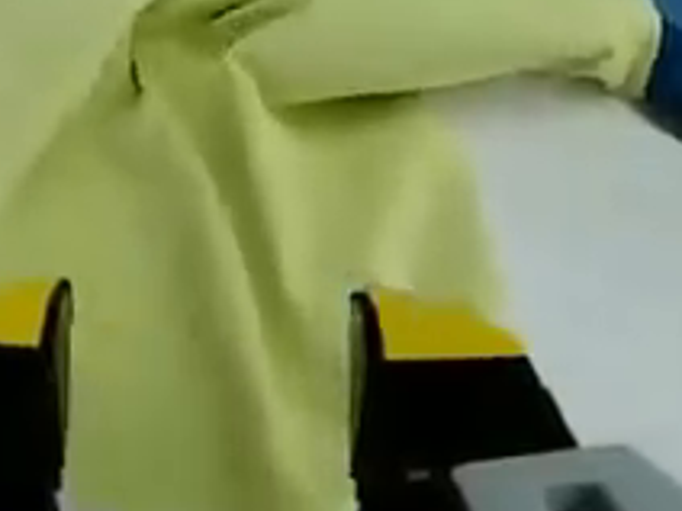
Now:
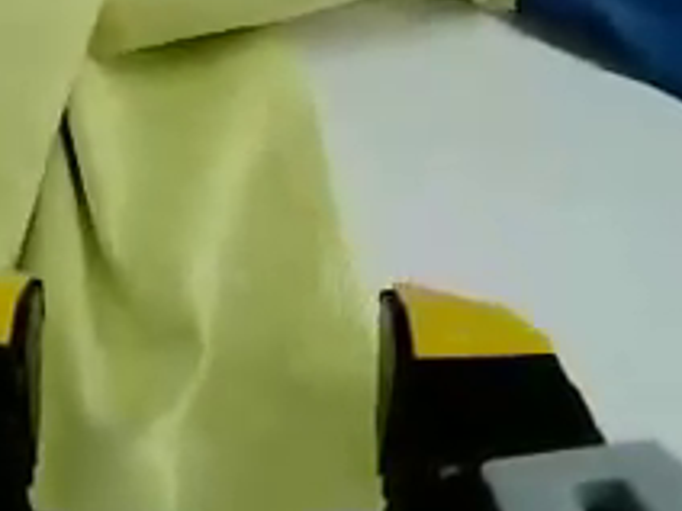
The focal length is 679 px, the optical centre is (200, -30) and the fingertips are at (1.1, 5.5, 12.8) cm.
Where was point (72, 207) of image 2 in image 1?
[236, 250]
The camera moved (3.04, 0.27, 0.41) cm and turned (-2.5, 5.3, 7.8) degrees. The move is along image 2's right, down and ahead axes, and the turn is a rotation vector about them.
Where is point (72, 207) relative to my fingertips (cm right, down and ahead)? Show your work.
Match in image 1: (236, 250)
Lens distortion: too large to triangulate
Estimated depth ≈ 15.7 cm
Right of the camera ≈ -3.1 cm
Down from the camera ≈ 5.8 cm
Offset = (right, down, depth) - fingertips = (-3.1, 5.8, 15.7) - (1.1, 5.5, 12.8) = (-4.2, 0.3, 2.9) cm
Would the fingertips close on that exact spot? no
